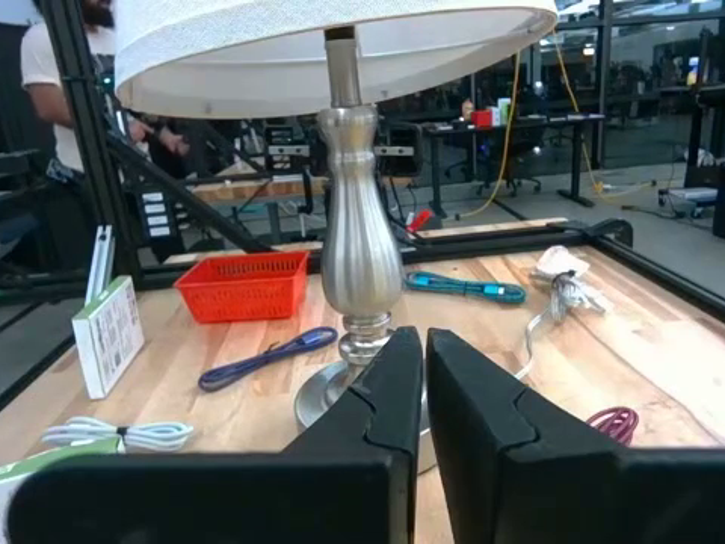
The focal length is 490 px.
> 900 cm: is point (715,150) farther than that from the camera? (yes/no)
No
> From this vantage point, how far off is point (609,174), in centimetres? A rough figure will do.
About 501 cm from the camera.
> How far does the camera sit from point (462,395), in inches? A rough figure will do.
The camera is 3 in from point (462,395).
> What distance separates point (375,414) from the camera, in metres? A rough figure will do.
Its depth is about 0.07 m.
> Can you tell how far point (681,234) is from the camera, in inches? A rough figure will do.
The depth is 136 in.
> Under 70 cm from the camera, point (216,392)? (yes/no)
Yes
